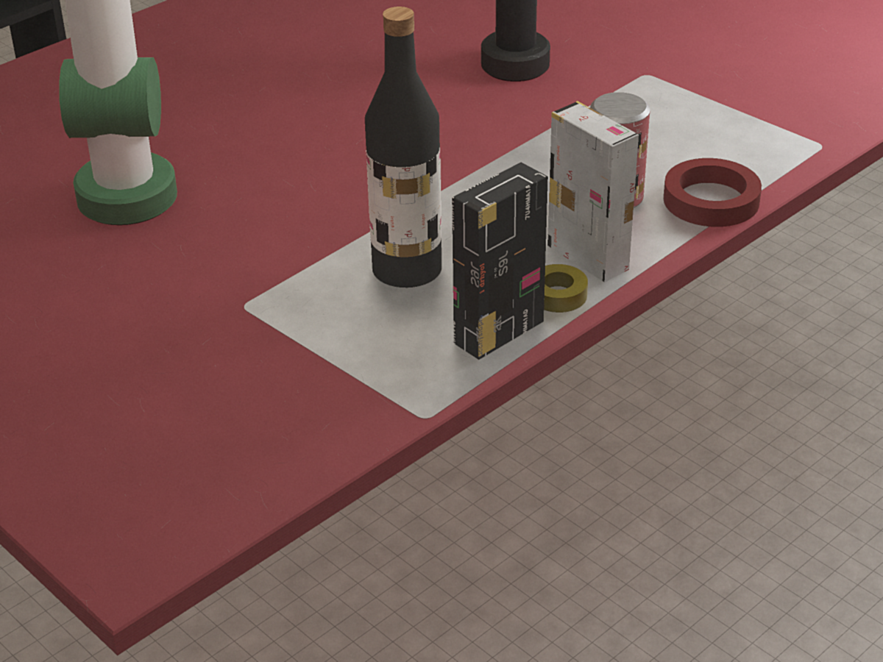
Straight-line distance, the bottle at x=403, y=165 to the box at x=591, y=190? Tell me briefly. Looks like 0.20 m.
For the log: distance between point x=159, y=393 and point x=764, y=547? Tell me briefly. Looks like 1.38 m.
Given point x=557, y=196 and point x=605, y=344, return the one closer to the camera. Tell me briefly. That's point x=557, y=196.
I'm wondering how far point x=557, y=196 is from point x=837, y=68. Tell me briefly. roughly 0.58 m
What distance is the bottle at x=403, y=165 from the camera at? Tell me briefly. It's roughly 1.60 m from the lens.
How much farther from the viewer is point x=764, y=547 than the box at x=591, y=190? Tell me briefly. by 0.99 m
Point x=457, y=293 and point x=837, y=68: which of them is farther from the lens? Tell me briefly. Point x=837, y=68, it's more distant.
